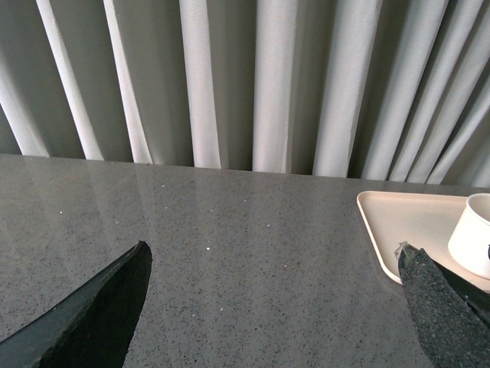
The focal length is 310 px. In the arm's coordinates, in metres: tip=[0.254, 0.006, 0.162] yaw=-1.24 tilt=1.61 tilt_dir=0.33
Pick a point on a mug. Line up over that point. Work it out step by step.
Mug: at (468, 244)
Spot straight below the gripper: below the picture
Gap right in the picture ~ 0.292 m
Gap up in the picture ~ 0.239 m
Picture right, in the arm's axes = (cos(yaw), sin(yaw)) = (cos(-1.24), sin(-1.24)) = (0.325, -0.946)
Picture up, in the arm's axes = (-sin(yaw), cos(yaw)) = (0.946, 0.325)
Move = gap right * picture right + gap up * picture up = 0.292 * (0.325, -0.946) + 0.239 * (0.946, 0.325) = (0.321, -0.199) m
Goal = tip + move = (0.254, 0.006) + (0.321, -0.199) = (0.575, -0.193) m
Length of the move = sqrt(0.321**2 + (-0.199)**2) = 0.378 m
Already lined up (within 0.02 m)? 0.378 >= 0.02, so no
